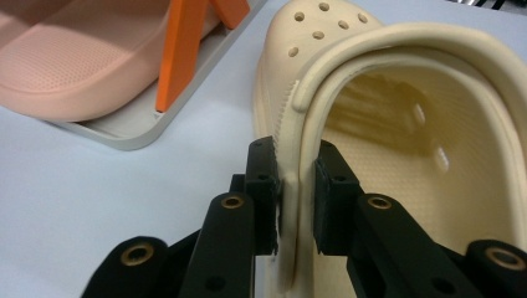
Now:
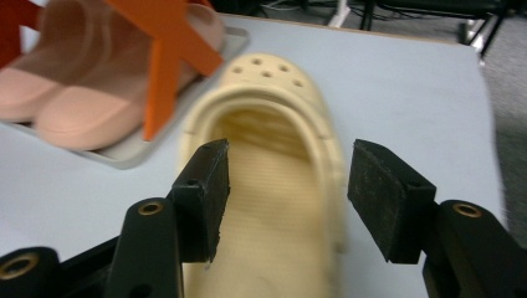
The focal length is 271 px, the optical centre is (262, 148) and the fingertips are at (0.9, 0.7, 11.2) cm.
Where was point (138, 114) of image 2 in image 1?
[145, 73]
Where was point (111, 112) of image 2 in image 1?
[108, 67]
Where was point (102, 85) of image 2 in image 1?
[88, 26]
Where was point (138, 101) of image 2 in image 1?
[145, 53]
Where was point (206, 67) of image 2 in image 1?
[234, 14]
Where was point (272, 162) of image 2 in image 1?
[347, 147]
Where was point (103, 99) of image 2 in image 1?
[93, 48]
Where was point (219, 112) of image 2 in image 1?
[347, 76]
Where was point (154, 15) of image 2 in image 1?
out of view
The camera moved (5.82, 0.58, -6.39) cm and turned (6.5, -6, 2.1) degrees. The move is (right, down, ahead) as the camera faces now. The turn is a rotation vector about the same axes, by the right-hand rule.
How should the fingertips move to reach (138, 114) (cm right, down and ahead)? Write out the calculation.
Match in image 1: (145, 73)
Lens distortion: small
Corrected for the turn = (145, 73) rotated by (-6.5, 6, -2.1) degrees = (178, 111)
Parallax in x = 178 - 138 = 40 px
Pixels from centre = 178 - 262 = -84 px
Depth = (focal length * move right - pixels from centre * move ahead) / parallax = (271 * 5.82 - (-84) * (-6.39)) / 40 = (1577.22 - 536.76) / 40 = 1040.46 / 40 = 26.0 cm
Right of the camera = (x - centre x) * depth / focal length = (138 - 262) * 26.0 / 271 = -11.9 cm
Down from the camera = (y - centre y) * depth / focal length = (114 - 148) * 26.0 / 271 = -3.3 cm
Offset = (right, down, depth) - fingertips = (-11.9, -3.3, 26.0) - (0.9, 0.7, 11.2) = (-12.8, -4.0, 14.8) cm
Would closing now pinch that exact spot? no
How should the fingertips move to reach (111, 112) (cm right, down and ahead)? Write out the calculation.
Match in image 1: (108, 67)
Lens distortion: small
Corrected for the turn = (108, 67) rotated by (-6.5, 6, -2.1) degrees = (145, 107)
Parallax in x = 145 - 111 = 34 px
Pixels from centre = 145 - 262 = -117 px
Depth = (focal length * move right - pixels from centre * move ahead) / parallax = (271 * 5.82 - (-117) * (-6.39)) / 34 = (1577.22 - 747.63) / 34 = 829.59 / 34 = 24.4 cm
Right of the camera: about -13.7 cm
Down from the camera: about -3.3 cm
Offset = (right, down, depth) - fingertips = (-13.7, -3.3, 24.4) - (0.9, 0.7, 11.2) = (-14.6, -4.0, 13.2) cm
Would closing now pinch that exact spot? no
